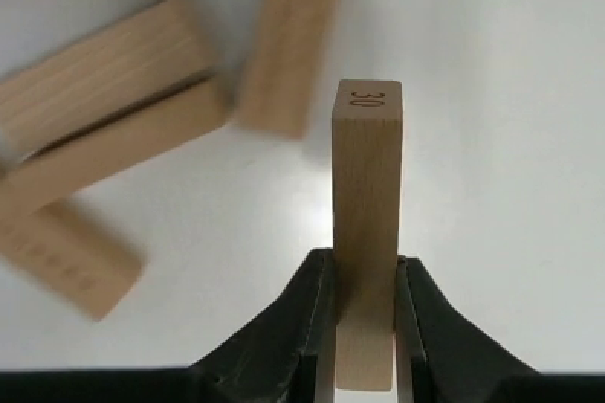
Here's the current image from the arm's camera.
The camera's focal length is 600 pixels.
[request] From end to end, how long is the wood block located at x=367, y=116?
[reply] Roughly 7.5 centimeters.
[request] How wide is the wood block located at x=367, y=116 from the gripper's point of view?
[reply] Approximately 1.3 centimeters.
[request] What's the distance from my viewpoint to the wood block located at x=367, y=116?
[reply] The camera is 12.1 centimeters from the wood block located at x=367, y=116.
